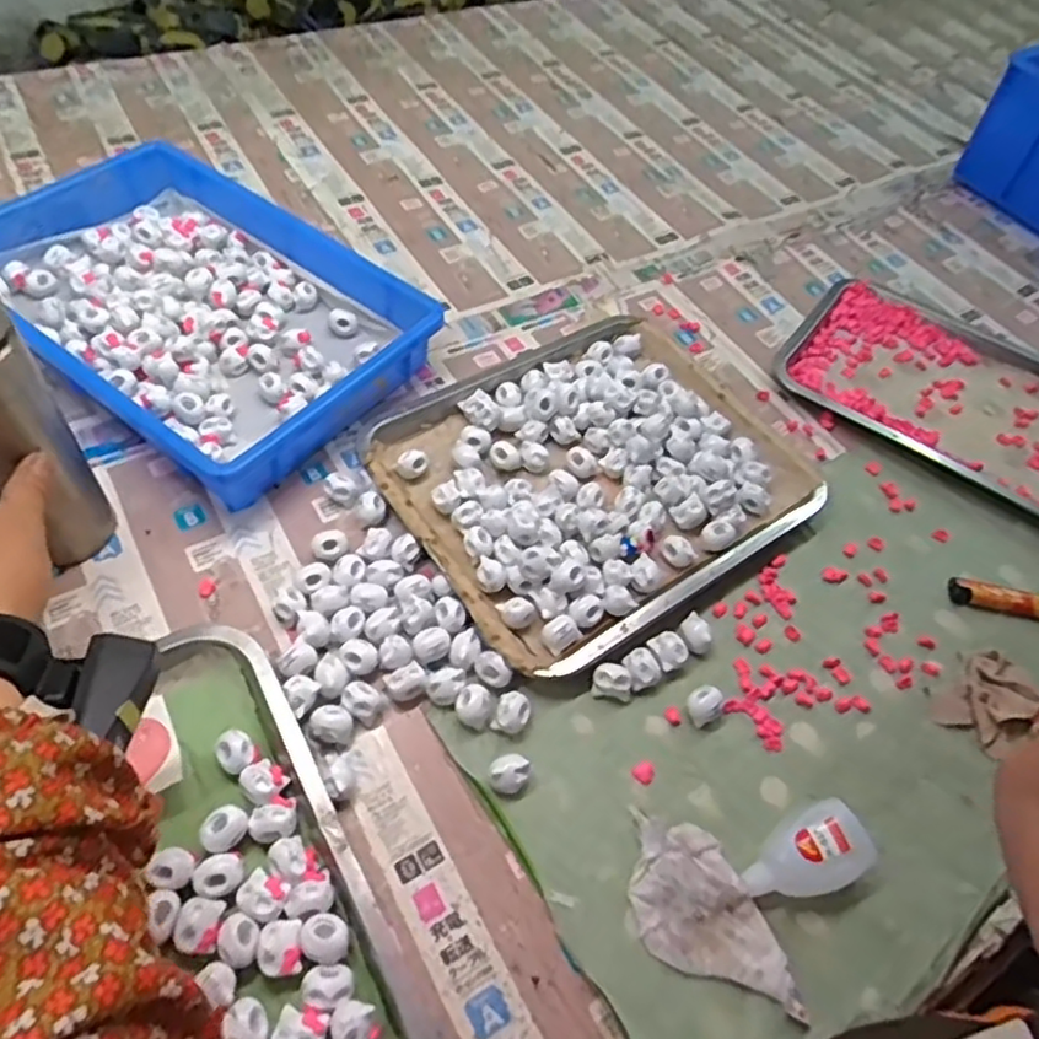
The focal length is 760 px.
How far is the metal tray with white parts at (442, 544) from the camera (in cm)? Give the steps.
Edge pixels: (479, 633), (771, 431)
Actual size ≈ 27.9 cm
Size in pixels = sqrt((771 - 479)^2 + (633 - 431)^2) = 355 px
Depth = focal length * actual size / size in pixels = 760 * 27.9 / 355 = 59.7 cm
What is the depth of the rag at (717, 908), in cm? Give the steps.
Edge pixels: (631, 808), (809, 1025)
Actual size ≈ 16.1 cm
Size in pixels = sqrt((809 - 631)^2 + (1025 - 808)^2) = 281 px
Depth = focal length * actual size / size in pixels = 760 * 16.1 / 281 = 43.5 cm
